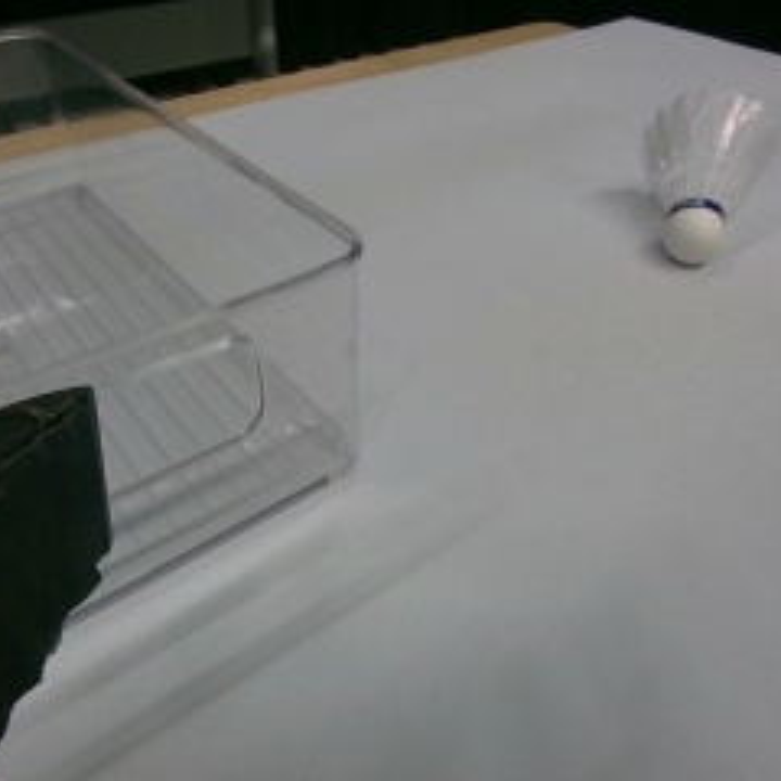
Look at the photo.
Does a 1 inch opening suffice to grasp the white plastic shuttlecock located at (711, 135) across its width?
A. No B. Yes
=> A
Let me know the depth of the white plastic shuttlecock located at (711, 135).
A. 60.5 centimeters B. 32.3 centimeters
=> B
